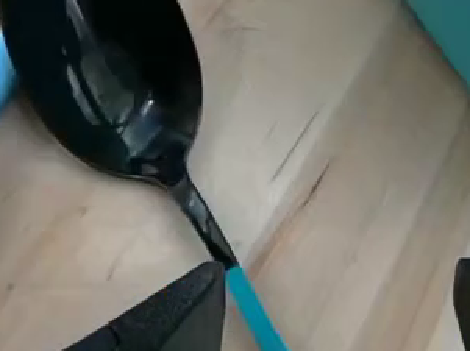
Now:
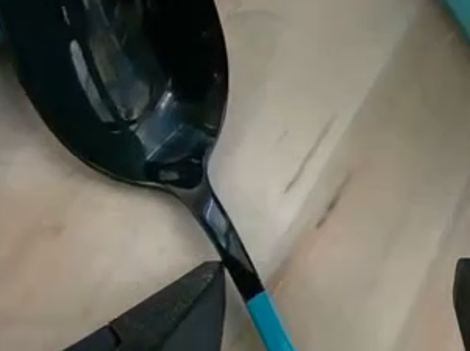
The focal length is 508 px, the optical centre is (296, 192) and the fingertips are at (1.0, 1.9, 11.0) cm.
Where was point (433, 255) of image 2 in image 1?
[405, 236]
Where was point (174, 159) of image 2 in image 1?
[154, 155]
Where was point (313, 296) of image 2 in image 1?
[295, 273]
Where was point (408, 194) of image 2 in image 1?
[383, 180]
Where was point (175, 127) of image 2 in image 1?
[156, 128]
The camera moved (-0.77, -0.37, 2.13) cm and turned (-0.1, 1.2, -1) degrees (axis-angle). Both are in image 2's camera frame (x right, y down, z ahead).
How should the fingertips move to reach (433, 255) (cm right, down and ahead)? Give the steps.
In image 1: (405, 236)
Lens distortion: small
Corrected for the turn = (405, 236) rotated by (0.1, -1.2, 1) degrees = (393, 237)
Shift in x = 393 - 433 = -40 px
Pixels from centre = 393 - 296 = 97 px
Depth = (focal length * move right - pixels from centre * move ahead) / shift = (508 * (-0.77) - 97 * 2.13) / (-40) = (-391.16 - 206.61) / (-40) = -597.77 / (-40) = 14.9 cm
Right of the camera = (x - centre x) * depth / focal length = (433 - 296) * 14.9 / 508 = 4.0 cm
Down from the camera = (y - centre y) * depth / focal length = (255 - 192) * 14.9 / 508 = 1.8 cm
Offset = (right, down, depth) - fingertips = (4.0, 1.8, 14.9) - (1.0, 1.9, 11.0) = (3.0, -0.1, 3.9) cm
Between the fingers? no
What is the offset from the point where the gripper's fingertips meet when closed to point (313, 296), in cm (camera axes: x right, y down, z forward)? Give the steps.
In image 1: (295, 273)
Lens distortion: small
Corrected for the turn = (295, 273) rotated by (0.1, -1.2, 1) degrees = (283, 272)
Shift in x = 283 - 313 = -30 px
Pixels from centre = 283 - 296 = -13 px
Depth = (focal length * move right - pixels from centre * move ahead) / shift = (508 * (-0.77) - (-13) * 2.13) / (-30) = (-391.16 - (-27.69)) / (-30) = -363.47 / (-30) = 12.1 cm
Right of the camera = (x - centre x) * depth / focal length = (313 - 296) * 12.1 / 508 = 0.4 cm
Down from the camera = (y - centre y) * depth / focal length = (296 - 192) * 12.1 / 508 = 2.5 cm
Offset = (right, down, depth) - fingertips = (0.4, 2.5, 12.1) - (1.0, 1.9, 11.0) = (-0.6, 0.6, 1.1) cm
Between the fingers? maybe
